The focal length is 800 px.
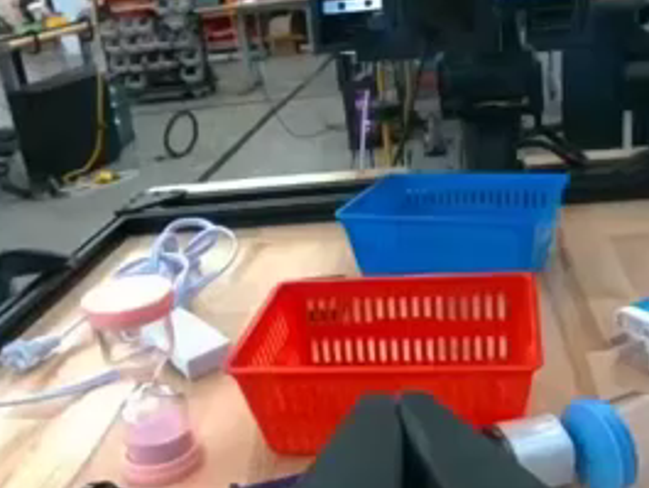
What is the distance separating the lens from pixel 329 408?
37.9 centimetres

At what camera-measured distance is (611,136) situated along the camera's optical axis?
1.039 meters

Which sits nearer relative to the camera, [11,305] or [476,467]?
[476,467]

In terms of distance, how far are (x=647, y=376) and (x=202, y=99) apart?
534.7 cm

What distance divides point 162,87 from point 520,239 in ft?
16.902

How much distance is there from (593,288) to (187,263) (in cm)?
30.8

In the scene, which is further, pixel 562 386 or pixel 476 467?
pixel 562 386

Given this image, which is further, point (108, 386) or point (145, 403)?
point (108, 386)

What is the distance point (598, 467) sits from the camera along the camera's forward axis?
0.331 metres

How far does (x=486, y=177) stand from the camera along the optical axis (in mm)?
627

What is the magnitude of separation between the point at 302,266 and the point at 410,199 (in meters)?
0.104

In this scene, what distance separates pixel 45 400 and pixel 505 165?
44.4 centimetres

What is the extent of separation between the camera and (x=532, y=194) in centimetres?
60.6

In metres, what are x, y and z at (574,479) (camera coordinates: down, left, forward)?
(0.106, -0.113, 0.353)

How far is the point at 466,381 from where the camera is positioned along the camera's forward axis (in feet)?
1.165

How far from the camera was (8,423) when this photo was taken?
1.566 ft

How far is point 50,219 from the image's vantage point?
399.4 centimetres

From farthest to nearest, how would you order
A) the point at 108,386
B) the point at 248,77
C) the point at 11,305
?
1. the point at 248,77
2. the point at 11,305
3. the point at 108,386

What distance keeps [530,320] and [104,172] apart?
4.497 m

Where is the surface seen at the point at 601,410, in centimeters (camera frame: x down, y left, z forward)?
(7.2, -11.9, 33.7)

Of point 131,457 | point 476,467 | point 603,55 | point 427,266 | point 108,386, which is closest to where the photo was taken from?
point 476,467

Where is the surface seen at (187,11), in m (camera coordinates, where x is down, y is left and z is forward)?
(-1.505, 0.892, 5.224)

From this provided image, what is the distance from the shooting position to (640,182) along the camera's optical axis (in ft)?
2.346
